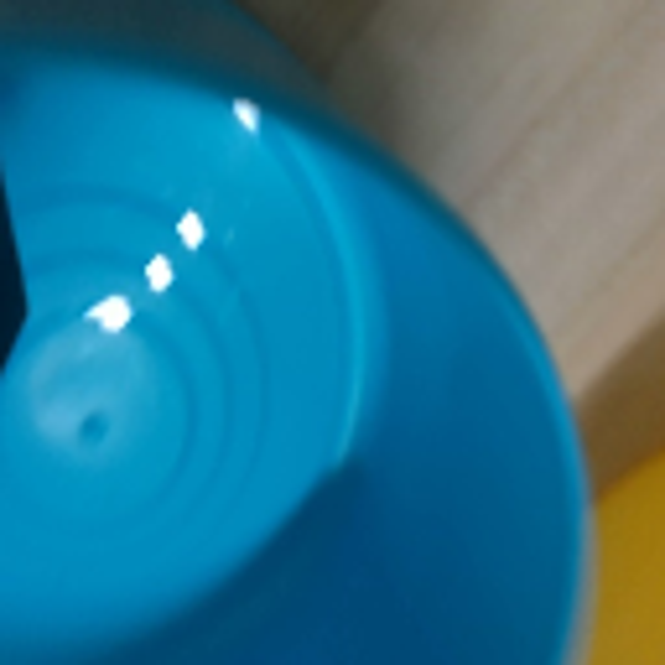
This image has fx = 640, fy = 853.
So which is further, the point at (563, 314) or the point at (542, 64)? Tell me briefly.

My answer is the point at (563, 314).

Compared with the point at (615, 205), is the point at (615, 392) farther from the camera? Return a boolean.

True

Is the point at (589, 194) less than 7 cm out from the lens? Return a boolean.

False

How far is the point at (615, 205) away from the point at (615, 392)? Tell me briefly.

I'd say 3.7 cm.

Work out how far the point at (537, 210) is from the point at (589, 194). Tell me briefly.

My estimate is 1.0 cm.

The point at (563, 314) and the point at (558, 277): distance? Tell me briefly.

It comes to 0.8 cm.

Estimate depth: the point at (537, 210). Tell me briefly.

The depth is 12.2 cm.

